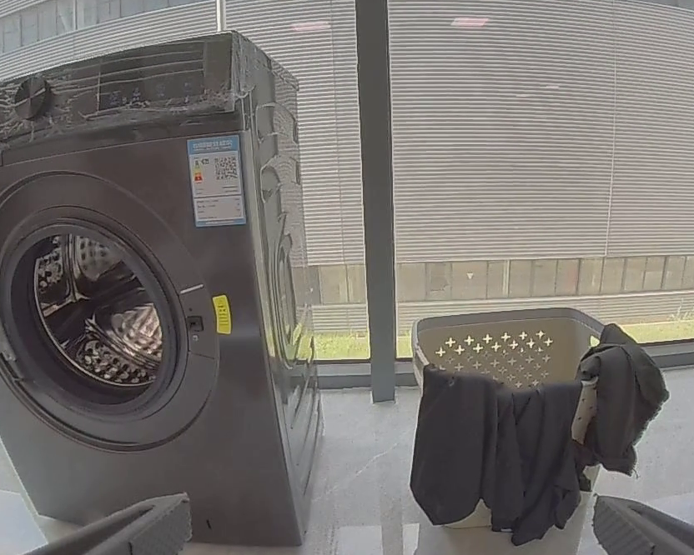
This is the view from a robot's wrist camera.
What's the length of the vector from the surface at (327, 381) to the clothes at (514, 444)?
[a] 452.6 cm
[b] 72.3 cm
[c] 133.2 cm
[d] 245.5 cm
[b]
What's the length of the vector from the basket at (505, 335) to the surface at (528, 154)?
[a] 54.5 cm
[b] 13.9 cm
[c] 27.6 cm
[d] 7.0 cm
[a]
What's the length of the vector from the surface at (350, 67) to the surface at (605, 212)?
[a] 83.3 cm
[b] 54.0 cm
[a]
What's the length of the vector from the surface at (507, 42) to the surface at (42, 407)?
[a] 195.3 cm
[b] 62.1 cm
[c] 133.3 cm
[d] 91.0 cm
[c]
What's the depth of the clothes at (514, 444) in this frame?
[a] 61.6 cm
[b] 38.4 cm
[a]
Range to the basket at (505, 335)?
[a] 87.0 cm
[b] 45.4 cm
[a]
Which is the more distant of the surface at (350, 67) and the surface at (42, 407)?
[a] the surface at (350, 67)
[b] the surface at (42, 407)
[a]
